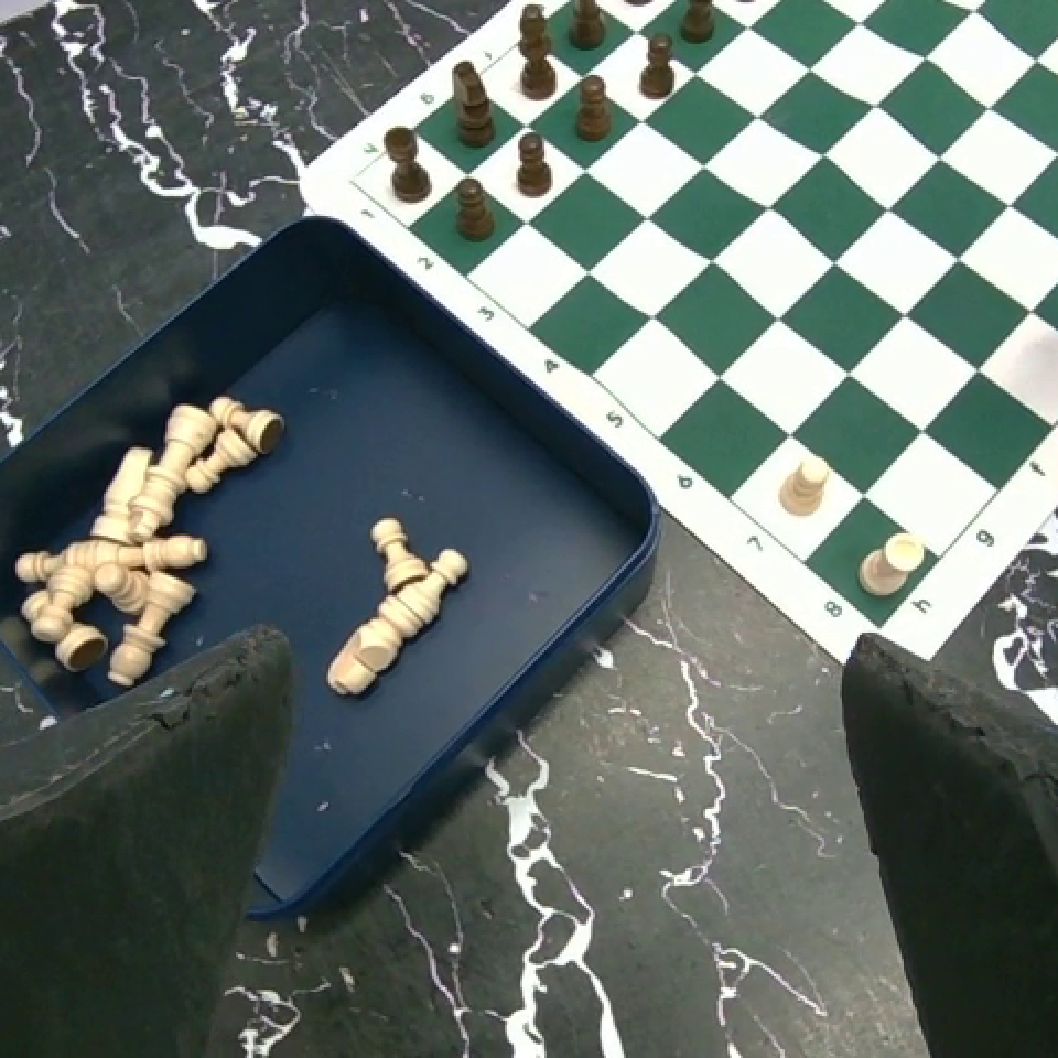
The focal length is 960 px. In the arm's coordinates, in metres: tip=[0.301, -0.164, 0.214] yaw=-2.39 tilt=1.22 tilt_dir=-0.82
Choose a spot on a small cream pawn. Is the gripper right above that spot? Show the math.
Small cream pawn: pixel (887, 571)
Spot straight below the gripper: (580, 781)
Error right in the image ~ 0.109 m
Error up in the image ~ 0.070 m
Image right, in the arm's axes = (cos(yaw), sin(yaw)) = (cos(-2.39), sin(-2.39)) = (-0.731, -0.683)
Image up, in the arm's axes = (-sin(yaw), cos(yaw)) = (0.683, -0.731)
Move = error right * image right + error up * image up = 0.109 * (-0.731, -0.683) + 0.070 * (0.683, -0.731) = (-0.032, -0.126) m
Goal = tip + move = (0.301, -0.164) + (-0.032, -0.126) = (0.269, -0.290) m
Distance to move = sqrt((-0.032)**2 + (-0.126)**2) = 0.130 m
Lined up (within 0.02 m)? 0.130 >= 0.02, so no
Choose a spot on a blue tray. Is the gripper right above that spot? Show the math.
Blue tray: pixel (430, 441)
Spot straight below the gripper: (580, 781)
Error right in the image ~ -0.059 m
Error up in the image ~ 0.130 m
Image right, in the arm's axes = (cos(yaw), sin(yaw)) = (cos(-2.39), sin(-2.39)) = (-0.731, -0.683)
Image up, in the arm's axes = (-sin(yaw), cos(yaw)) = (0.683, -0.731)
Move = error right * image right + error up * image up = -0.059 * (-0.731, -0.683) + 0.130 * (0.683, -0.731) = (0.132, -0.055) m
Goal = tip + move = (0.301, -0.164) + (0.132, -0.055) = (0.433, -0.219) m
Distance to move = sqrt(0.132**2 + (-0.055)**2) = 0.143 m
Lined up (within 0.02 m)? 0.143 >= 0.02, so no
